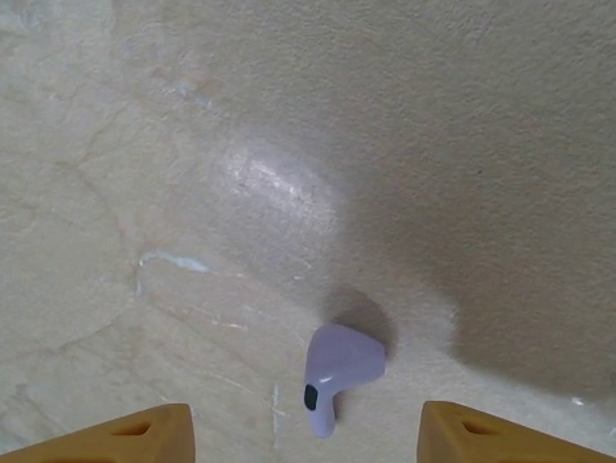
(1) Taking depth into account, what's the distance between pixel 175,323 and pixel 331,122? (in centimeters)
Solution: Approximately 6.9 cm.
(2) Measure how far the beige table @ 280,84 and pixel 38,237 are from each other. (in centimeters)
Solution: My estimate is 9.0 cm.
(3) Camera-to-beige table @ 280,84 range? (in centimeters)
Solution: Depth: 10.0 cm.
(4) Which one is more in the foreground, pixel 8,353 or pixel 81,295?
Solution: Pixel 81,295, I think.
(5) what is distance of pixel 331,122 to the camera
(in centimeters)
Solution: Roughly 9.8 cm.
